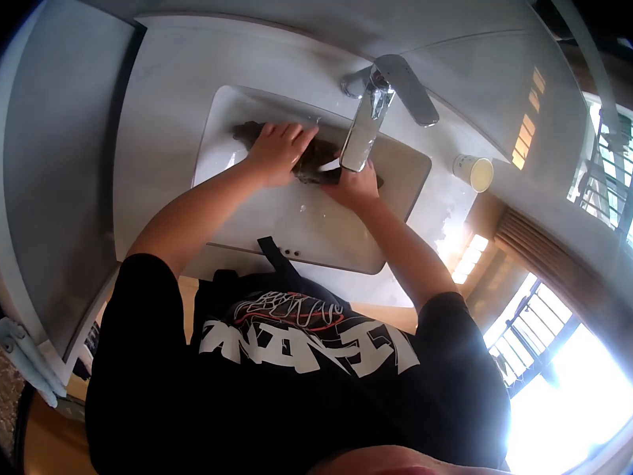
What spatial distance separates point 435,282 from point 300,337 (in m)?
0.242

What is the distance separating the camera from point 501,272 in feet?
6.052

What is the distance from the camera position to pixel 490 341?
1.712 metres

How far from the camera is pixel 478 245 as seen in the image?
5.558 feet

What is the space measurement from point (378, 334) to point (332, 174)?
29.3cm

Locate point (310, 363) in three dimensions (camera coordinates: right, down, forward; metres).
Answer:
(-0.006, 0.117, 0.206)

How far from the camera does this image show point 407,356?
0.231 m

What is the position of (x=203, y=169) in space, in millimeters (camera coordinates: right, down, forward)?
(-209, -128, 406)

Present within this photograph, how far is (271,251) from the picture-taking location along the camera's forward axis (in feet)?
1.518

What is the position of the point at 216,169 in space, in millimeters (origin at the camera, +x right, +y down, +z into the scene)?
(-197, -136, 442)

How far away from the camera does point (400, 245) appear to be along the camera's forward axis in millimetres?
395

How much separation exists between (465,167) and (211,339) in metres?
0.506

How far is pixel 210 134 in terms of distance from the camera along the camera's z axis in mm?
375

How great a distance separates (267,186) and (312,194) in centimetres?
18.5

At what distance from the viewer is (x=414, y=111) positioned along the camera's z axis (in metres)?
0.224

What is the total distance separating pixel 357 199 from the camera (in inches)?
17.61

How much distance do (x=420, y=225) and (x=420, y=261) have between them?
17.7 cm
